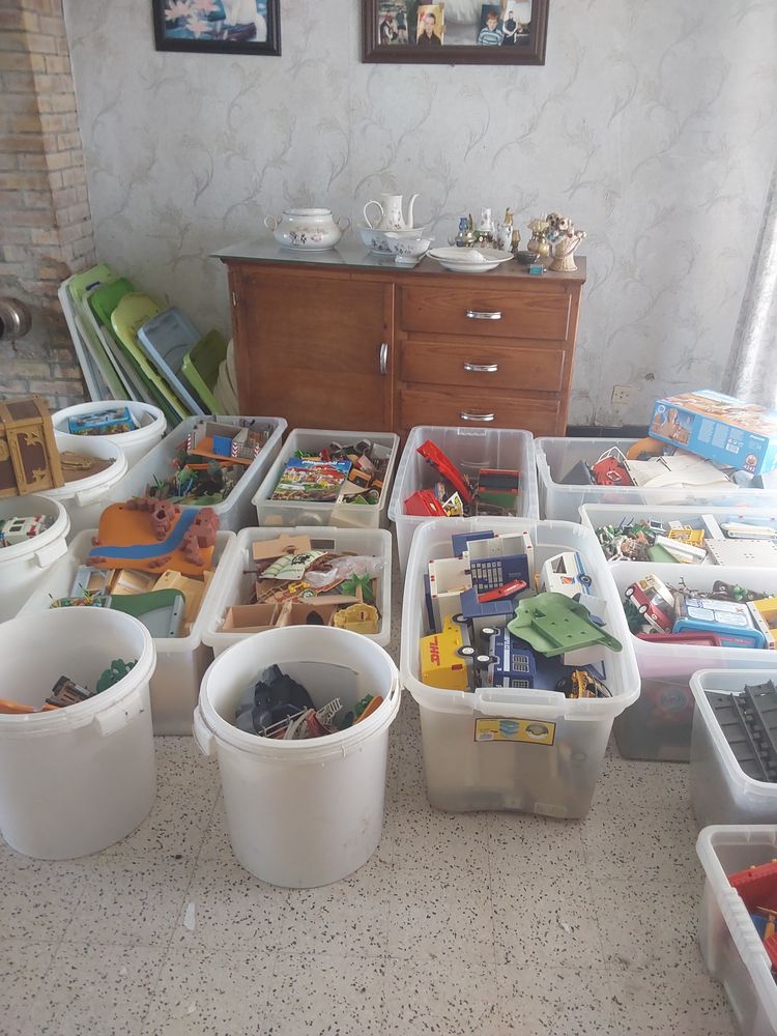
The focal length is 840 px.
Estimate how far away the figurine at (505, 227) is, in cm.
325.2
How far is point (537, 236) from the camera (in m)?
3.164
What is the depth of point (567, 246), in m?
2.910
